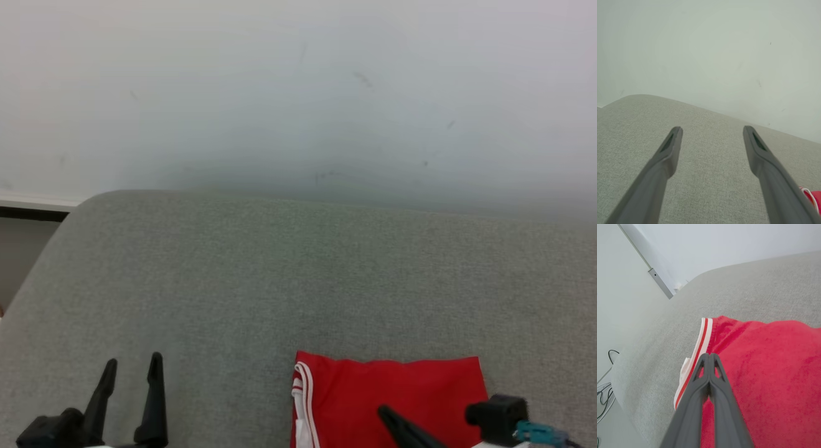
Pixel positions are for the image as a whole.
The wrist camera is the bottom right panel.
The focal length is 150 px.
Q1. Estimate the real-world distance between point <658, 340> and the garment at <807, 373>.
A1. Just about 28.6 cm.

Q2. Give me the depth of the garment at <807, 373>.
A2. Depth: 14.5 cm.

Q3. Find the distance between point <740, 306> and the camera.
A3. The depth is 26.3 cm.

